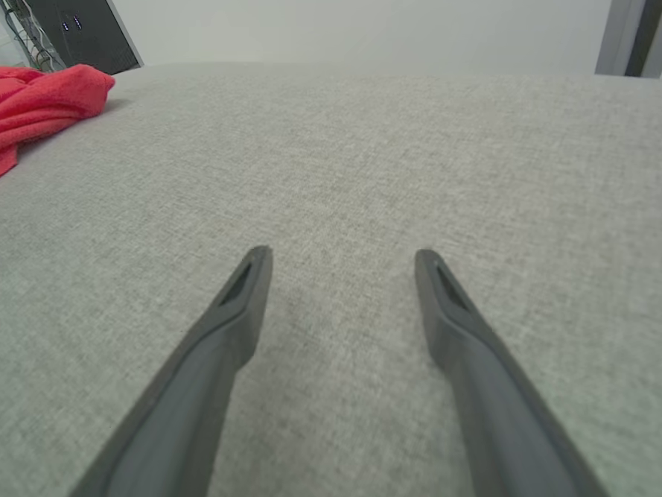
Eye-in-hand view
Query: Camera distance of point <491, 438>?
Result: 6.2cm
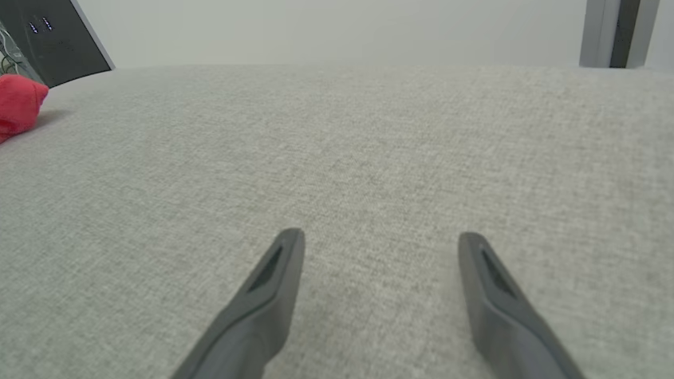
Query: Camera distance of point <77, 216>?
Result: 18.2cm
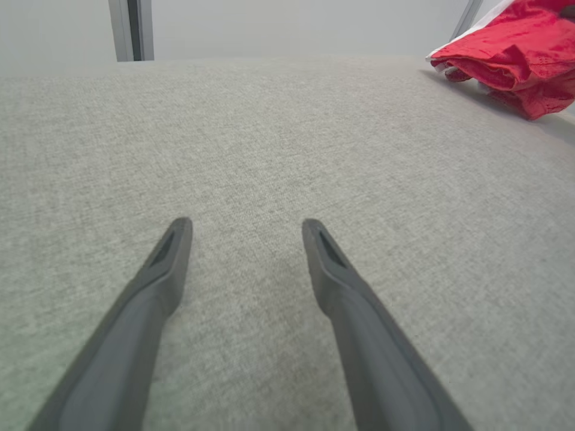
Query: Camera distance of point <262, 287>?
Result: 10.6cm
